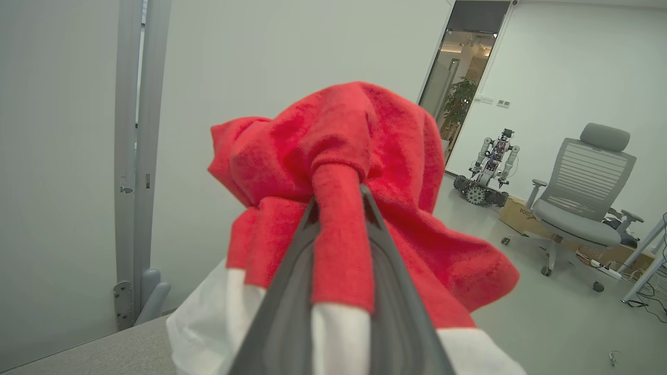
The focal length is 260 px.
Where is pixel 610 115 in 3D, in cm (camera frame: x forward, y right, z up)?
(264.8, 305.7, 70.0)

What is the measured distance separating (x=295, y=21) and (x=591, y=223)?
2.47 meters

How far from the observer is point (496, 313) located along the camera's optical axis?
4.595ft

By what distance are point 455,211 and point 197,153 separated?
109.77 inches

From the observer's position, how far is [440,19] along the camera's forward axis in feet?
3.33

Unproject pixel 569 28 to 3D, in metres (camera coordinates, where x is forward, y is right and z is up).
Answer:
(2.853, 2.797, 1.790)

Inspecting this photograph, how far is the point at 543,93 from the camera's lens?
10.198 ft

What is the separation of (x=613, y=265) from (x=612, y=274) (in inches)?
3.41

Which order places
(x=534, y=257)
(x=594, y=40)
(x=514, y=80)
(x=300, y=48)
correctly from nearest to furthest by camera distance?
(x=300, y=48) < (x=534, y=257) < (x=594, y=40) < (x=514, y=80)

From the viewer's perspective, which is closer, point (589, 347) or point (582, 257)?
point (589, 347)

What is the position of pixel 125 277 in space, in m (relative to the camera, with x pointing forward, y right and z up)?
(0.585, -0.492, -0.234)

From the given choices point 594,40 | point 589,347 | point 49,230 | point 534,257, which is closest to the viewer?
point 49,230

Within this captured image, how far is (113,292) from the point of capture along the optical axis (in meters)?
0.57

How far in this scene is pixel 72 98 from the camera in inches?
15.84

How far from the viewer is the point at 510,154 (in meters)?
3.33

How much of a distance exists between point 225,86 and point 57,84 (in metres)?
0.28

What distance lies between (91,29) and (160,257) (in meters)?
0.50

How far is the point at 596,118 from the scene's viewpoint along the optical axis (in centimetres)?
273.5

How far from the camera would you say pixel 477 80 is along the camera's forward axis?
3722 millimetres

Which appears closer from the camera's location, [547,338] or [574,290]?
[547,338]

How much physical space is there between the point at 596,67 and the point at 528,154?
3.823 feet

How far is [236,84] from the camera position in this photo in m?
0.59

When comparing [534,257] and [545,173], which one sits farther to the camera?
[545,173]
